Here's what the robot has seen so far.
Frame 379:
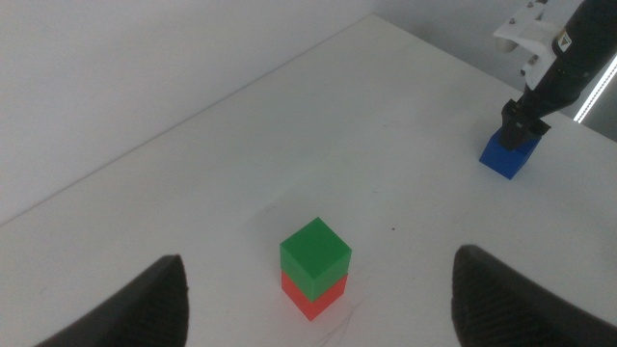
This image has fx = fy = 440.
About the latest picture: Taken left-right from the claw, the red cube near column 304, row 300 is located 0.3 inches to the left.
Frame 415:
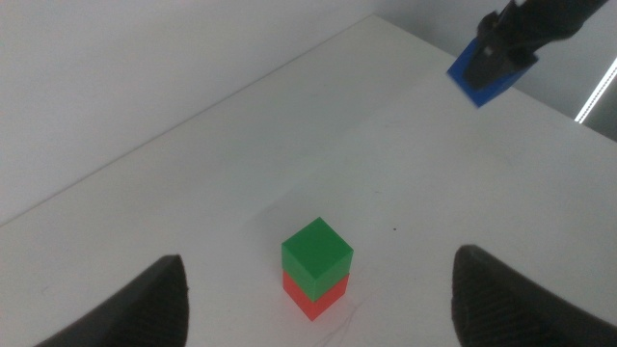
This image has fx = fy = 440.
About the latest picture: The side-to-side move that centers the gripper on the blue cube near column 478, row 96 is 5.8 inches to the right.
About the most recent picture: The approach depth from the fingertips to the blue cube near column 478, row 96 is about 11.3 inches.
